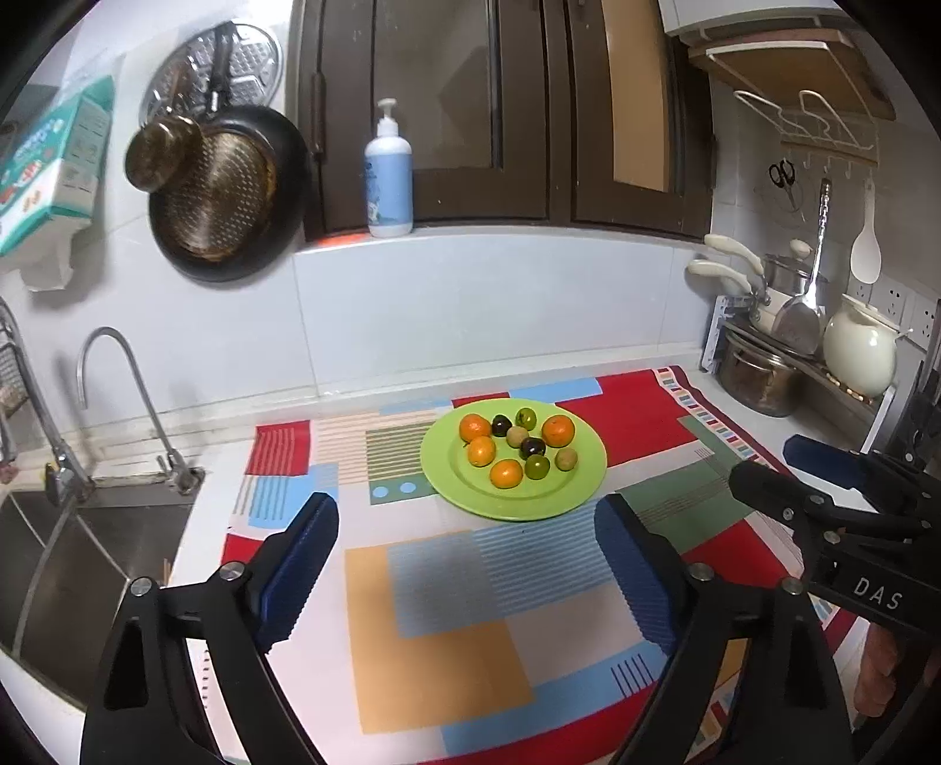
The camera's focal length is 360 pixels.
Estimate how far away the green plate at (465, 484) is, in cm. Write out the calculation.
Actual span ≈ 21.6 cm
Opposite edges: (420, 459), (606, 459)
Span in the image = 606 - 420 = 186 px
Depth = focal length · actual span / span in the image = 360 · 21.6 / 186 = 41.8 cm
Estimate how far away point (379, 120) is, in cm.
37.4
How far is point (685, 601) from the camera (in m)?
0.06
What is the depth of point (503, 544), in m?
0.32
